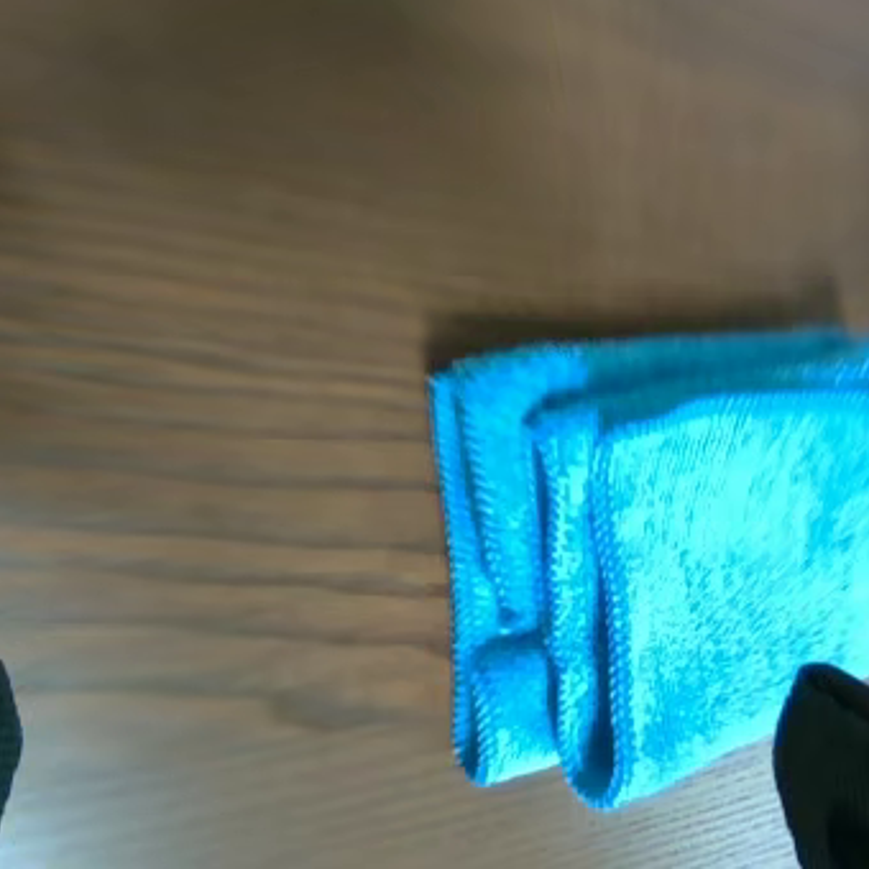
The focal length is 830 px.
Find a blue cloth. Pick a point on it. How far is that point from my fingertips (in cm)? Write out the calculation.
Where the fingertips would meet: at (381, 706), depth ≈ 9.5 cm
Blue cloth: at (676, 469), depth ≈ 20.9 cm
Ahead = object depth − fingertip depth = 20.9 − 9.5 = 11.4 cm
Right of the fingertips ≈ 7.3 cm
Down from the fingertips ≈ -1.9 cm
Straight-line distance = √(ahead² + right² + down²) = √(11.4² + 7.3² + (-1.9)²) = 13.7 cm
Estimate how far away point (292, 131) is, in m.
0.194
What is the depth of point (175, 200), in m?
0.182
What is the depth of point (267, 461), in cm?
19.7
